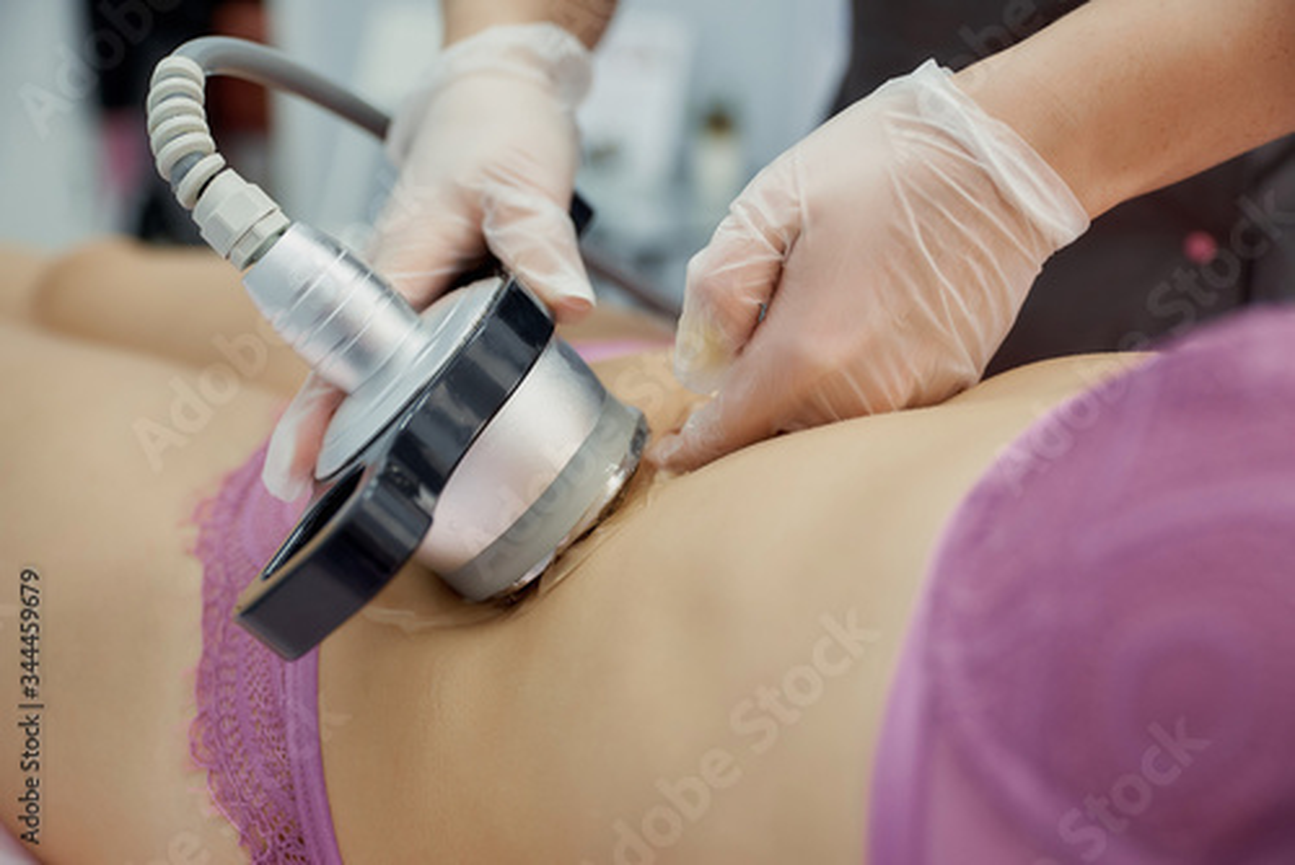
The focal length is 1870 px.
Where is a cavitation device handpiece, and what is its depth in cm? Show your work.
Location: (413, 381)
Opposite edges: (180, 50), (521, 584)
Size in the image = sqrt((521 - 180)**2 + (584 - 50)**2) = 634 px
Actual size ~ 20.0 cm
Depth = focal length * actual size / size in the image = 1870 * 20.0 / 634 = 59.0 cm
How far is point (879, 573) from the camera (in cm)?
54.4
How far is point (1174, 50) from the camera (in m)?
0.649
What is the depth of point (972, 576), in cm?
51.3
